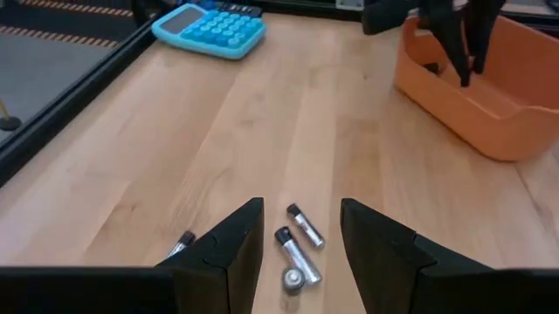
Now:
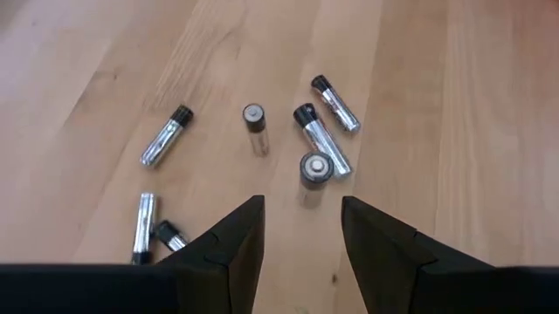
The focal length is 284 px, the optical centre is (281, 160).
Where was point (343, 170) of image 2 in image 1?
[314, 278]
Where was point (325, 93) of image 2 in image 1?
[297, 217]
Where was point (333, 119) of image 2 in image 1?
[304, 237]
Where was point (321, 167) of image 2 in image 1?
[297, 277]
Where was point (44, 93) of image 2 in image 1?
[72, 224]
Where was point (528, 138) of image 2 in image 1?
[448, 244]
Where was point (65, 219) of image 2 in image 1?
out of view
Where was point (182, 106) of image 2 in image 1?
[187, 232]
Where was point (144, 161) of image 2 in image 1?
hidden
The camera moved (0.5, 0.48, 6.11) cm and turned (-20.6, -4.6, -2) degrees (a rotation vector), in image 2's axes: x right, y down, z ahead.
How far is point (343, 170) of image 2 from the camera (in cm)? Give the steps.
Same point in image 1: (314, 278)
Lens distortion: small
Without the rotation = (314, 278) rotated by (20.6, 4.6, 2) degrees = (332, 172)
Disparity in x = 332 - 343 = -11 px
Pixels from centre = 332 - 281 = 51 px
Depth = (focal length * move right - pixels from centre * move ahead) / disparity = (284 * 0.5 - 51 * 6.11) / (-11) = (142 - 311.61) / (-11) = -169.61 / (-11) = 15.4 cm
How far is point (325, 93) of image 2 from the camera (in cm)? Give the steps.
Same point in image 1: (297, 217)
Lens distortion: small
Without the rotation = (297, 217) rotated by (20.6, 4.6, 2) degrees = (320, 115)
Disparity in y = 115 - 93 = 22 px
Pixels from centre = 115 - 160 = -45 px
Depth = (focal length * move down - pixels from centre * move ahead) / disparity = (284 * 0.48 - (-45) * 6.11) / 22 = (136.32 - (-274.95)) / 22 = 411.27 / 22 = 18.7 cm
